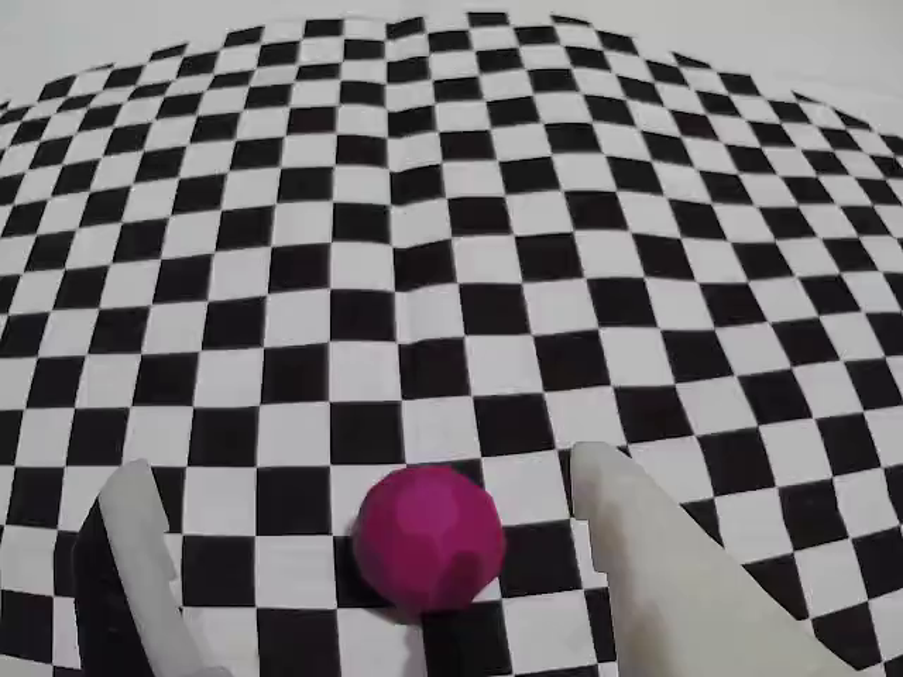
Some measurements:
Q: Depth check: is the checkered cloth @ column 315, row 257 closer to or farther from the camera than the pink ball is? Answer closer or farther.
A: farther
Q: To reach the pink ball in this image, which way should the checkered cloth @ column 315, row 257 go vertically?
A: down
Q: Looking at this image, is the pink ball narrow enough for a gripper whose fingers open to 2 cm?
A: no
